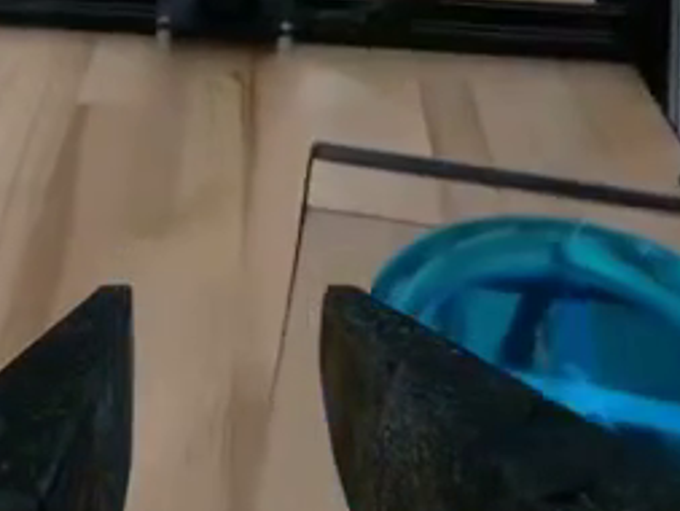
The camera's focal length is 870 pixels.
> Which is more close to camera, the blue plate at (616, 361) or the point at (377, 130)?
The blue plate at (616, 361), I think.
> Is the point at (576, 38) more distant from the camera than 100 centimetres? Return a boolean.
false
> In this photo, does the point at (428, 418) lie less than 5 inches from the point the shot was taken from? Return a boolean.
true
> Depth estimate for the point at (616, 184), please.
0.690 metres from the camera.
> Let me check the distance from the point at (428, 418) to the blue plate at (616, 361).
Looks like 0.285 metres.
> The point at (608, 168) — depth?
It's 0.707 metres away.
